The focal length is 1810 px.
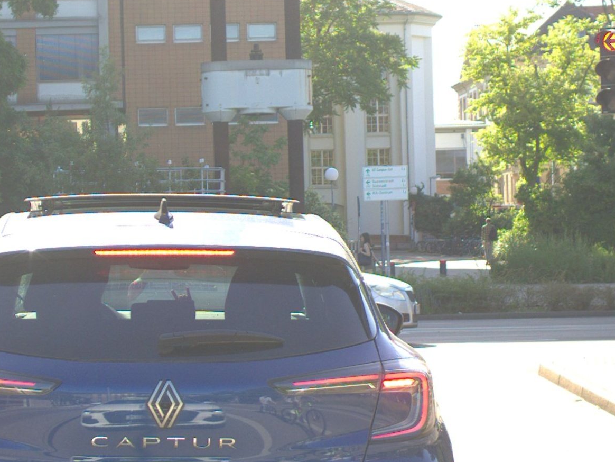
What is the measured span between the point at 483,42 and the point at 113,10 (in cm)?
1627

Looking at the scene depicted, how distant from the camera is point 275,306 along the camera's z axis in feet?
16.2

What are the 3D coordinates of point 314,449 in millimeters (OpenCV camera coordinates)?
(20, 585, 4892)

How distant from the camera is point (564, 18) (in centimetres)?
7126

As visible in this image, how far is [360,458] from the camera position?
16.4ft

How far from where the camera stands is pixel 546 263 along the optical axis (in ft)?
165

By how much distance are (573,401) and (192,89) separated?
64.9m

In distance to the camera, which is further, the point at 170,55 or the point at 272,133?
the point at 170,55

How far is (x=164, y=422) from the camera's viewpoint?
4792 millimetres

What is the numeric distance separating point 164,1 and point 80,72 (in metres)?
4.81

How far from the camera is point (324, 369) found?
497cm

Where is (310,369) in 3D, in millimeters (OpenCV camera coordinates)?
(9, 375, 4966)

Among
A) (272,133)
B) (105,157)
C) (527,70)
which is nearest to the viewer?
(105,157)

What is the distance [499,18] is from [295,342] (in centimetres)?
7428

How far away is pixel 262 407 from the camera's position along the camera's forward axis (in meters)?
4.88

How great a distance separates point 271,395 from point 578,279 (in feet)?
119

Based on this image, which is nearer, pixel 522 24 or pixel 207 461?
pixel 207 461

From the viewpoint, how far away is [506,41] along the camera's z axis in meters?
79.7

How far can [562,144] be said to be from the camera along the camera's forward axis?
79776 millimetres

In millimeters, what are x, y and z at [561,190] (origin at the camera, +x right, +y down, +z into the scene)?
(10390, -1660, 74560)

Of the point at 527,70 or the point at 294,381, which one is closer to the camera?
the point at 294,381

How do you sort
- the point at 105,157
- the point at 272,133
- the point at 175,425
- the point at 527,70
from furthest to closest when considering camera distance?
the point at 527,70, the point at 272,133, the point at 105,157, the point at 175,425

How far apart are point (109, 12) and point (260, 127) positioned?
15120mm
